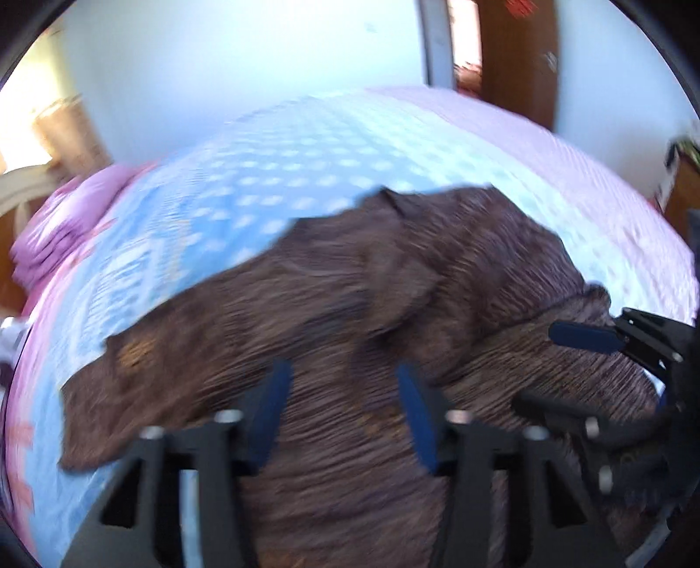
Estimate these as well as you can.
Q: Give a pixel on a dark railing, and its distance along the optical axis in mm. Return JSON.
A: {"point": null, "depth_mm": null}
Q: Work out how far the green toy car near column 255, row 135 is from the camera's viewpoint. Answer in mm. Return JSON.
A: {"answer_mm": null}
